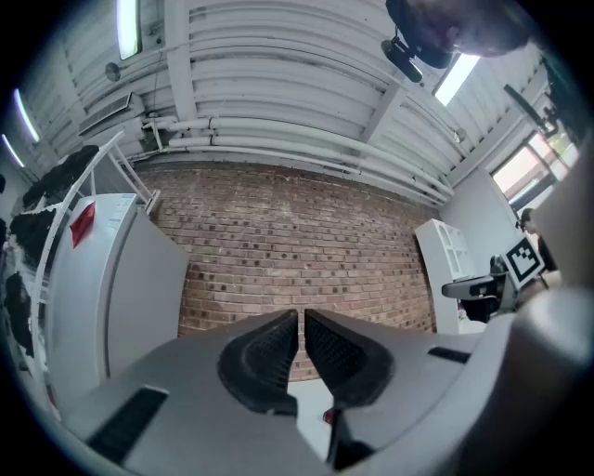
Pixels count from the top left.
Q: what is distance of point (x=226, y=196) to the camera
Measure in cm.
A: 109.6 centimeters
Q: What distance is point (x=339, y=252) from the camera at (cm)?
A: 108.9 centimeters
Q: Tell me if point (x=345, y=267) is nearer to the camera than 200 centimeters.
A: yes
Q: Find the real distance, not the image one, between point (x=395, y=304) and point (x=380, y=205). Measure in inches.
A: 42.7 inches
